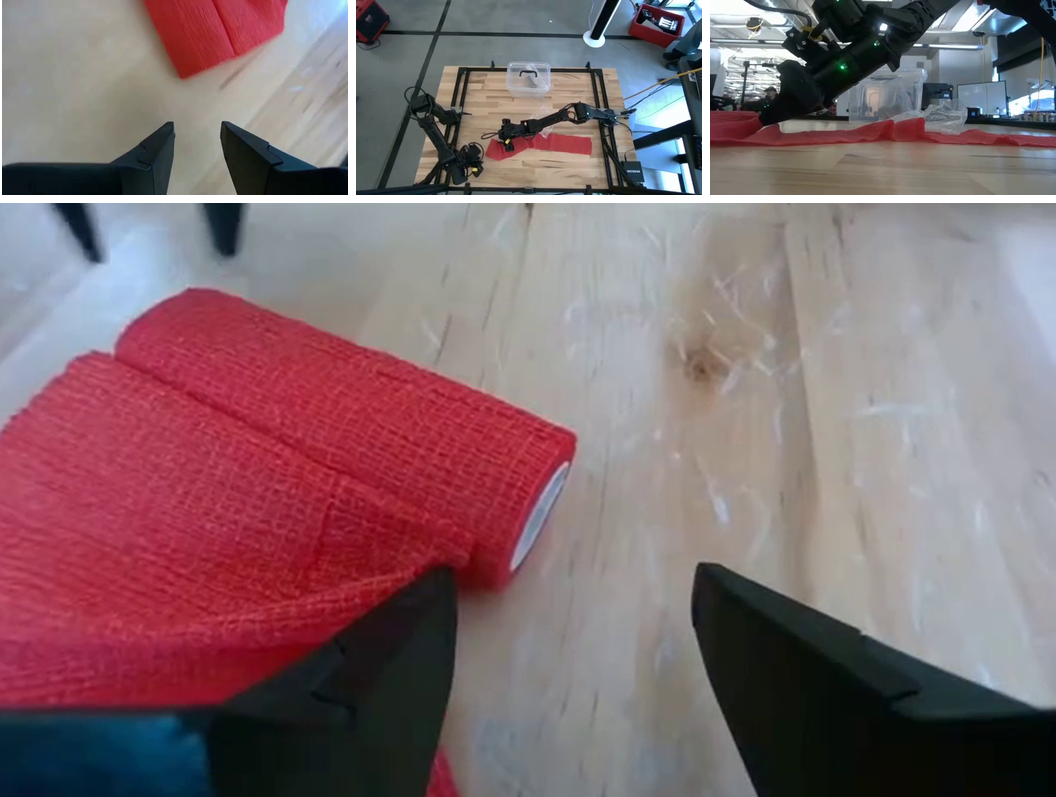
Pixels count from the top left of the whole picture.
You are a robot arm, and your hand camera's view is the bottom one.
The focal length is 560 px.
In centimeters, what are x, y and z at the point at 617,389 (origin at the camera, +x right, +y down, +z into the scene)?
(2.5, -3.1, 15.6)

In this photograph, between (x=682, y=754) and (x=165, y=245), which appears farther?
(x=165, y=245)

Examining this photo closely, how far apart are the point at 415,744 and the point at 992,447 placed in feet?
0.56

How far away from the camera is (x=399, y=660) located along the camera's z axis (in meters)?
0.07

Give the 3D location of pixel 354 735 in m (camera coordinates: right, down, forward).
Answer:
(-0.018, 0.025, 0.058)

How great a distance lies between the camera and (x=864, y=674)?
65mm

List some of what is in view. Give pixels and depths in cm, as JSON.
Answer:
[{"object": "small roll", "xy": [386, 412], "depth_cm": 11.5}]

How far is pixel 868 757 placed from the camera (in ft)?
0.20

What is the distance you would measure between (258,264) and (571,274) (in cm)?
9.9

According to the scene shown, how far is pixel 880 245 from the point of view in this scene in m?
0.20

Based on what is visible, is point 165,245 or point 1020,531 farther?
point 165,245

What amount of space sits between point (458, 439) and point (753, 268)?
13.5 centimetres

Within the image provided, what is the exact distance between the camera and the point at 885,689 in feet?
0.20

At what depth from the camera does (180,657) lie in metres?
0.10

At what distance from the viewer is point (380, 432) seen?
113 mm

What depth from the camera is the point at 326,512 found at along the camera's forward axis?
110mm

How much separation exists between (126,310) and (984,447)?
246mm
